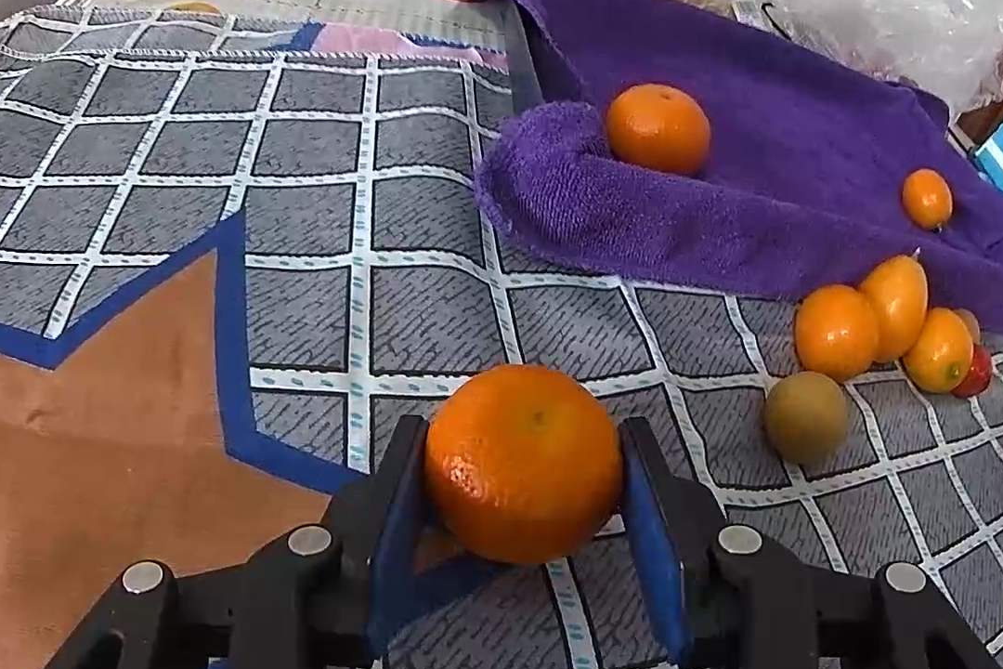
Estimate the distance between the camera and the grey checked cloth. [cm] 15.9 centimeters.
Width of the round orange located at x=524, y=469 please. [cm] 3.8 centimeters.
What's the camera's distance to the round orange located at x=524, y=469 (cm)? 9.6 centimeters.
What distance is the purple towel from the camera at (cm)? 17.7 centimeters.
